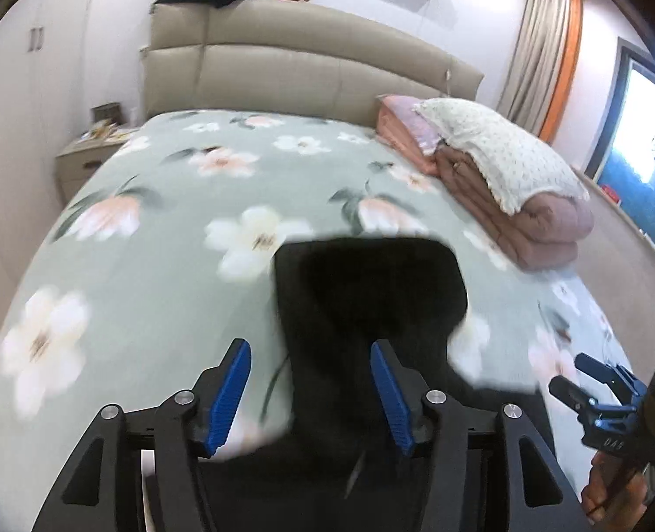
| depth at the spot at pixel (198, 252) | 0.373 m |
| the spot at pixel (439, 125) depth from viewpoint | 0.885 m |
| 3D distance between the spot at pixel (125, 94) and the spot at pixel (428, 131) | 1.562 m |
| nearest to cam (the spot at pixel (343, 271)|the spot at pixel (428, 131)) | the spot at pixel (343, 271) |
